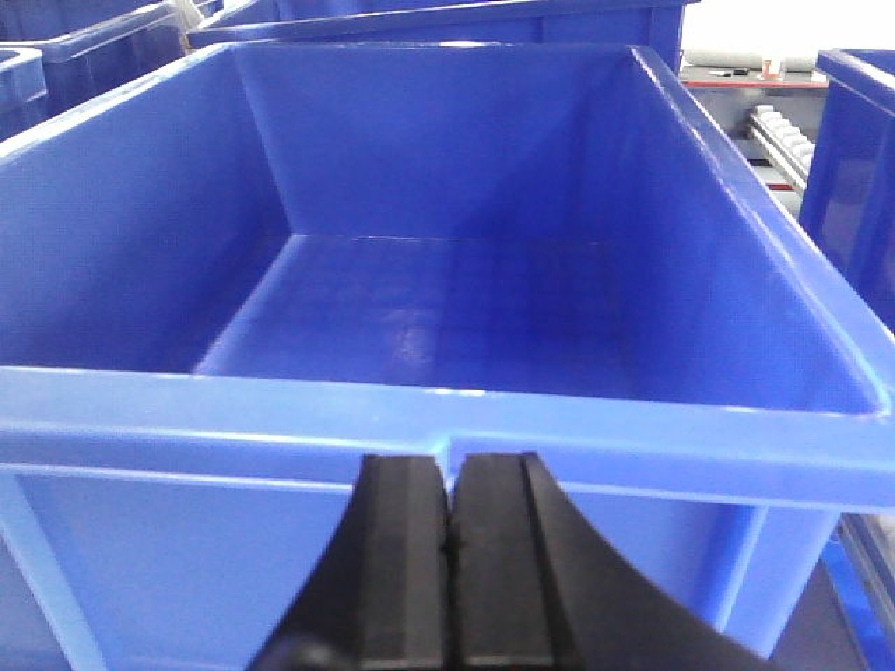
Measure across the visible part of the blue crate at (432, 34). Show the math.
Actual size ~ 46.9 cm
Edge pixels: (190, 34), (680, 34)
Apparent size = 680 - 190 = 490 px
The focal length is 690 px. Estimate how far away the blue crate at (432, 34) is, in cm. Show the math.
Depth = focal length * actual size / apparent size = 690 * 46.9 / 490 = 66.0 cm
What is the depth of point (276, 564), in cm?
20.4
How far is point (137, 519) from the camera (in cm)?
19.6
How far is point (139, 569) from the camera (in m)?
0.211
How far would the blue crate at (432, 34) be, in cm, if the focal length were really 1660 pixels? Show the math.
Depth = focal length * actual size / apparent size = 1660 * 46.9 / 490 = 158.9 cm
